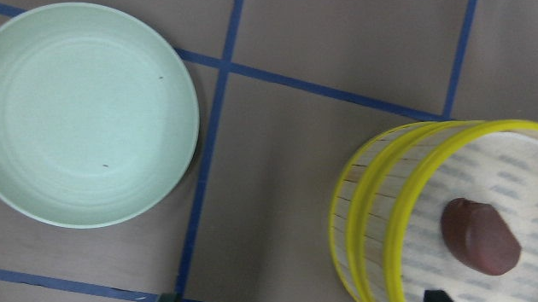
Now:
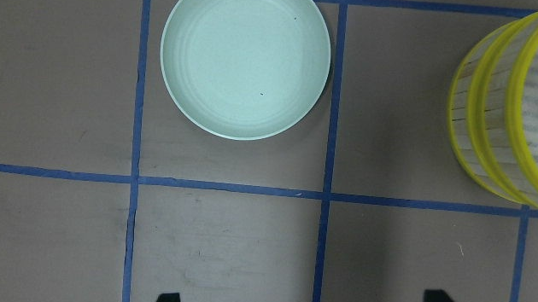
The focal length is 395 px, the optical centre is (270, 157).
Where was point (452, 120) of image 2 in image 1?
[332, 227]
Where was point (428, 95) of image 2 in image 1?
[311, 192]
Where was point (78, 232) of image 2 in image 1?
out of view
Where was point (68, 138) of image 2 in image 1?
out of view
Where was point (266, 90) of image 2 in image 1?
[114, 162]
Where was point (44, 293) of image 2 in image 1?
out of view
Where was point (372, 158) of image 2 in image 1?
[239, 259]
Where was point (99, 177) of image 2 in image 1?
out of view
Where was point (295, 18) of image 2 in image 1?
[161, 78]
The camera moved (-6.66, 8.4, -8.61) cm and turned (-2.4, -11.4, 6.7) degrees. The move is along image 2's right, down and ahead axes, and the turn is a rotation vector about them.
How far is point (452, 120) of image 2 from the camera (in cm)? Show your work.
Match in image 1: (332, 227)
Lens distortion: small
Corrected for the turn = (332, 227) rotated by (2.4, 11.4, -6.7) degrees = (423, 201)
Parallax in y = 201 - 120 = 81 px
Pixels from centre = 201 - 157 = 44 px
Depth = (focal length · move down - pixels from centre · move ahead) / parallax = (395 · 8.4 - 44 · (-8.61)) / 81 = (3318 - (-378.84)) / 81 = 3696.84 / 81 = 45.6 cm
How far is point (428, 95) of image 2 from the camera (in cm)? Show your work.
Match in image 1: (311, 192)
Lens distortion: small
Corrected for the turn = (311, 192) rotated by (2.4, 11.4, -6.7) degrees = (396, 167)
Parallax in y = 167 - 95 = 72 px
Pixels from centre = 167 - 157 = 10 px
Depth = (focal length · move down - pixels from centre · move ahead) / parallax = (395 · 8.4 - 10 · (-8.61)) / 72 = (3318 - (-86.1)) / 72 = 3404.1 / 72 = 47.3 cm
